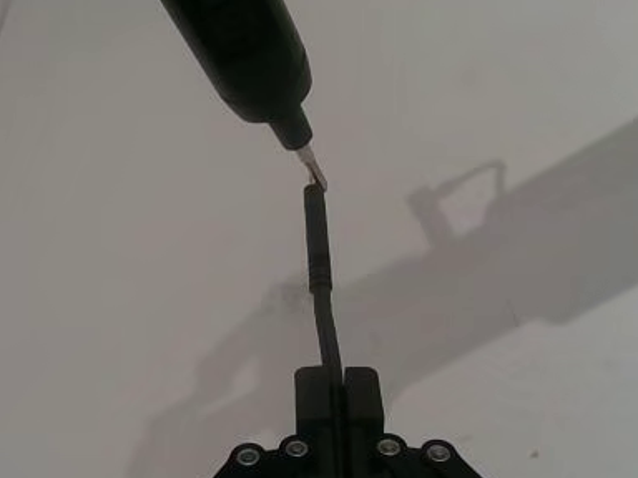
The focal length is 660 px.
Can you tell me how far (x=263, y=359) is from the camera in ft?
0.972

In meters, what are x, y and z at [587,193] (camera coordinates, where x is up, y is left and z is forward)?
(0.019, -0.113, 0.280)

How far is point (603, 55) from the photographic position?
0.320 meters

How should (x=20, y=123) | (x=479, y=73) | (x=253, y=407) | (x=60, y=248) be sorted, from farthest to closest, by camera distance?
1. (x=20, y=123)
2. (x=60, y=248)
3. (x=479, y=73)
4. (x=253, y=407)

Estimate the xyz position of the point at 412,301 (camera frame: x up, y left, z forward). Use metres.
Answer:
(-0.027, -0.040, 0.281)

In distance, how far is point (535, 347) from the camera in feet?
0.812

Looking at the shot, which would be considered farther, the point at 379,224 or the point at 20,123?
the point at 20,123

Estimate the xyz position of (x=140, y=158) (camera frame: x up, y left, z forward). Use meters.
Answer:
(0.052, 0.117, 0.433)

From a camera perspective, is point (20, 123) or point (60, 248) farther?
point (20, 123)

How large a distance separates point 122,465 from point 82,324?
0.100m

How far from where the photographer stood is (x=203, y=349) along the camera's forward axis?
0.316m

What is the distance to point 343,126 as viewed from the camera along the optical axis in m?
0.364

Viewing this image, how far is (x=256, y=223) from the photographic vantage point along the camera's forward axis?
1.143 ft

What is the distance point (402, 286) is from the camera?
287 millimetres

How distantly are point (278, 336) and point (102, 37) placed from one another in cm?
36.4

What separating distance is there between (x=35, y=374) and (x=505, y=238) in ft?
0.878

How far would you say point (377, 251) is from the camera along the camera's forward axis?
0.304m

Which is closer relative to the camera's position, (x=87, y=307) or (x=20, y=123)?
(x=87, y=307)

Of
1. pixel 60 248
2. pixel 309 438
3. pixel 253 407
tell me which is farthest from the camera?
pixel 60 248

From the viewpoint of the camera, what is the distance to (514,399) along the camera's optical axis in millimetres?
239

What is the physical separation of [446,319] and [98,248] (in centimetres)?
23.3

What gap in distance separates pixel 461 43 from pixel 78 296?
261 millimetres

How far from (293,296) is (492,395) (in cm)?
10.7
